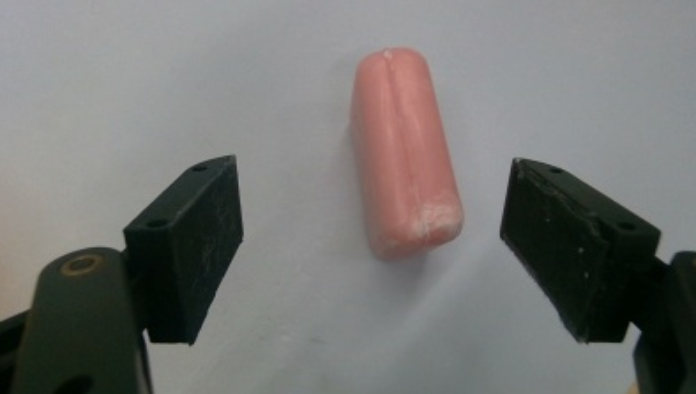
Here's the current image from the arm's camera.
**Question:** how far is pixel (302, 274) from the pink sausage at (407, 151) in real life
(Unit: m)
**Answer:** about 0.077 m

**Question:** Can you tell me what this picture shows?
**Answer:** A smooth pink object with rounded ends rests on a pale surface between the two open black jaws of a gripper.

**Question:** The pink sausage at (407, 151) — depth? (Unit: m)
**Answer:** about 0.136 m

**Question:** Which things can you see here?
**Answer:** I can see a pink oblong object, two black gripper jaws and a plain whitish surface.

**Question:** Need depth of pixel (156, 193) from the camera. (Unit: m)
**Answer:** about 0.183 m

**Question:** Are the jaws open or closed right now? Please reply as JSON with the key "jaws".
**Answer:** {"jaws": "open"}

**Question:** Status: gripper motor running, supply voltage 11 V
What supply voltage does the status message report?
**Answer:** 11 V

